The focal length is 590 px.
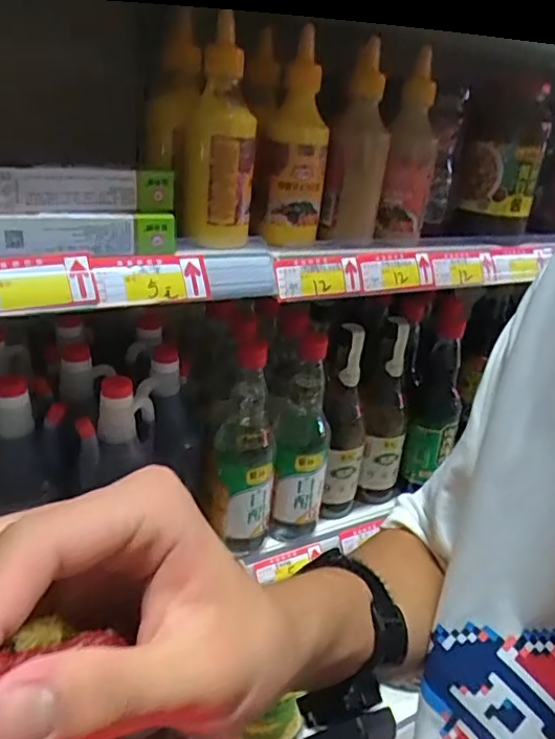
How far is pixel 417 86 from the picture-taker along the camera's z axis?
559mm

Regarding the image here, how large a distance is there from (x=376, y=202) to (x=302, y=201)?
8.9cm

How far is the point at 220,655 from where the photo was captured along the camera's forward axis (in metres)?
0.179

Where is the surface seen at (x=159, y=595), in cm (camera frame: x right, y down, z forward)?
(-3.7, 7.1, 18.7)

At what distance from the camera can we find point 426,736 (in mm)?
355

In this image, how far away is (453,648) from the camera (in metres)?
0.343

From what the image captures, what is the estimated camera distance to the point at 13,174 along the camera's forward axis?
0.395 m

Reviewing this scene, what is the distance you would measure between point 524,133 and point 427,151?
0.521 feet

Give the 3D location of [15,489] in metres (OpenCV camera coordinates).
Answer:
(-0.245, 0.112, 0.551)

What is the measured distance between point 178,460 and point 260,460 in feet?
0.295

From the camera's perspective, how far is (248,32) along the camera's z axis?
1.690 ft

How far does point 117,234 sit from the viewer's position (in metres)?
0.446

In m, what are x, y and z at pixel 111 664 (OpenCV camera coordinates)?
(-0.045, 0.079, 0.158)

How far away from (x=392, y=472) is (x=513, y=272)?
0.288 meters

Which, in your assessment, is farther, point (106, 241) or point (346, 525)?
point (346, 525)

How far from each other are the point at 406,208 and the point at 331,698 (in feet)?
1.471

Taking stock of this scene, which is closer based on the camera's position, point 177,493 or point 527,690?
point 177,493

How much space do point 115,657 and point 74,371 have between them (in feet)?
1.598

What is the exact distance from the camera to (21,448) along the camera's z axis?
1.762ft

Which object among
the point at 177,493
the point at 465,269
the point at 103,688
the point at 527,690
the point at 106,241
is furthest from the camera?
the point at 465,269

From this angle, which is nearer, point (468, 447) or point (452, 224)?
point (468, 447)

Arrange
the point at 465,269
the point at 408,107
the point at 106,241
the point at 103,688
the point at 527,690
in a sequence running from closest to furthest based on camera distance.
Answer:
the point at 103,688, the point at 527,690, the point at 106,241, the point at 408,107, the point at 465,269

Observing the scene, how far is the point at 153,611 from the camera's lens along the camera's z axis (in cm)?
18.5
